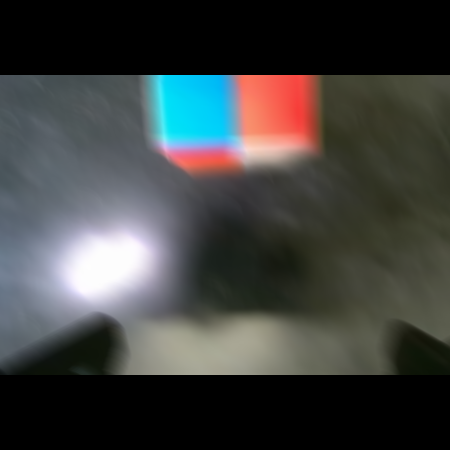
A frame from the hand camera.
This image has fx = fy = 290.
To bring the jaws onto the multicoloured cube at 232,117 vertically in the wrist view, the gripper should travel 64 millimetres up.
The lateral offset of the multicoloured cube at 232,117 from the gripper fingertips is 8 millimetres to the left.
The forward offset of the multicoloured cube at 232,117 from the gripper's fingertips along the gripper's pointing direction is 23 millimetres.
